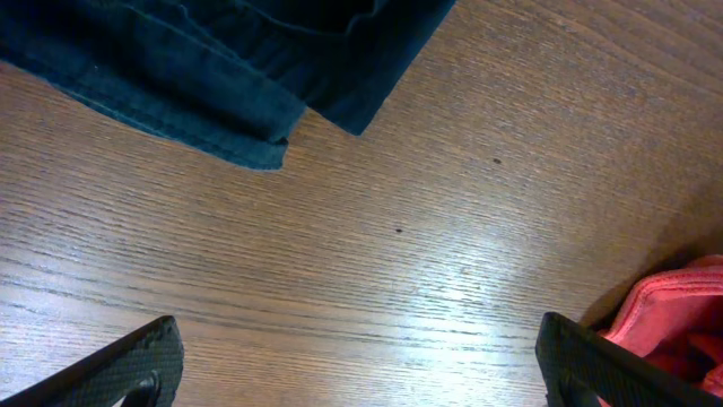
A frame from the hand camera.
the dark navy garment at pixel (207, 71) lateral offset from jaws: left 4 cm
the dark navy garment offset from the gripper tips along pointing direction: 4 cm
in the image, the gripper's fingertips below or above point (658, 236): below
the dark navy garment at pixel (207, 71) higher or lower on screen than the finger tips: higher
